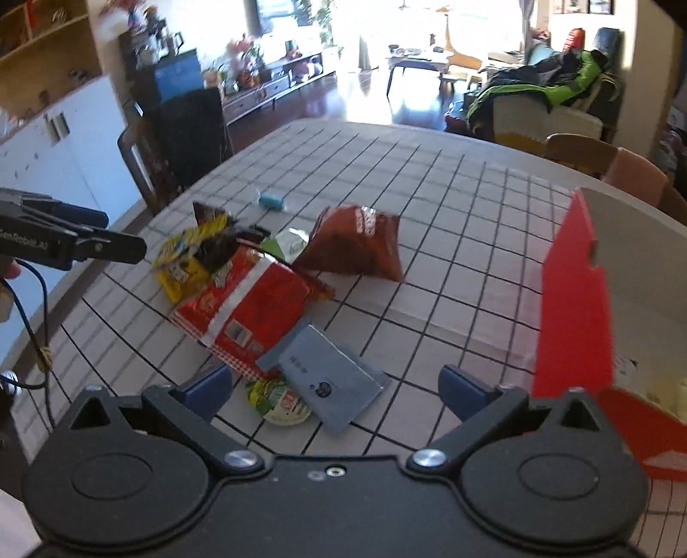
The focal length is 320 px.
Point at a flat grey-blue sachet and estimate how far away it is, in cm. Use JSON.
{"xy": [331, 378], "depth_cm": 22.5}
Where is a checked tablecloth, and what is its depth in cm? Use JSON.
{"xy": [451, 223], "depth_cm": 35.1}
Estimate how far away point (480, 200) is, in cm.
38.0
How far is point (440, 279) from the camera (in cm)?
30.0
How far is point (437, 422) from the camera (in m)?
0.21
